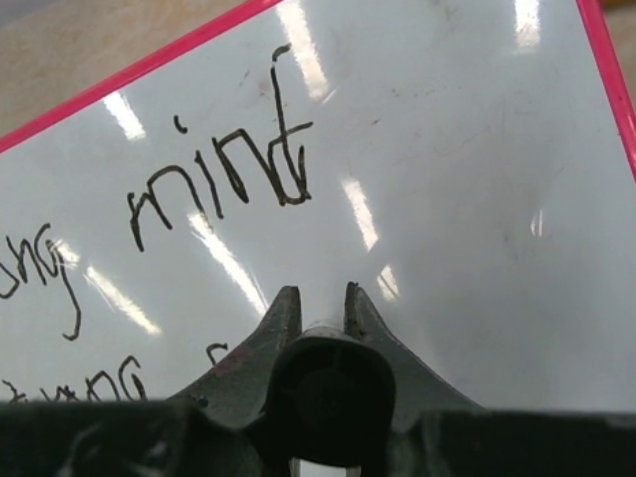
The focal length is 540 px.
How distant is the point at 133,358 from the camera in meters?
0.254

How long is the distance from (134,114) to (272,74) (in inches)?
2.43

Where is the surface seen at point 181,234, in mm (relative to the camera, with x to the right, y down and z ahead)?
(-57, -2, 227)

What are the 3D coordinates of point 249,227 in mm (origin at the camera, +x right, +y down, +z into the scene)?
(-27, -4, 215)

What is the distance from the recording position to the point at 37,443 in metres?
0.039

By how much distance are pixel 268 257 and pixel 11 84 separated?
2.290 feet

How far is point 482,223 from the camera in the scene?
0.181 metres

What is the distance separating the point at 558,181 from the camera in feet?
0.560

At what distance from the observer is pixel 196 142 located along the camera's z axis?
0.211 meters

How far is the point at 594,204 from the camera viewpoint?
168 mm

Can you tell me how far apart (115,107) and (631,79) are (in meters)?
0.296

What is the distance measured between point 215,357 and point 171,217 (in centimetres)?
6.4

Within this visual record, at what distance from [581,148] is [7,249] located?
251 mm

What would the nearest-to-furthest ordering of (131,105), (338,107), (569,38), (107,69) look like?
(569,38) → (338,107) → (131,105) → (107,69)

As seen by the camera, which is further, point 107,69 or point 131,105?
point 107,69

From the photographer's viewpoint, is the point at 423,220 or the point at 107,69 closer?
the point at 423,220

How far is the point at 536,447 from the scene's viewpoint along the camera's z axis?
0.039m

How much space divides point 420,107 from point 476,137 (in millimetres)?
22

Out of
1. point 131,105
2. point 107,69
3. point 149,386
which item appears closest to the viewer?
point 131,105

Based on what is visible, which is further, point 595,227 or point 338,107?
point 338,107

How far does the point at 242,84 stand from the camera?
19.7 cm

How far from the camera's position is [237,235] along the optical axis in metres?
0.218

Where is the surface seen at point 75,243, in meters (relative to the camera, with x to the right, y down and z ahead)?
(-0.108, 0.002, 0.245)
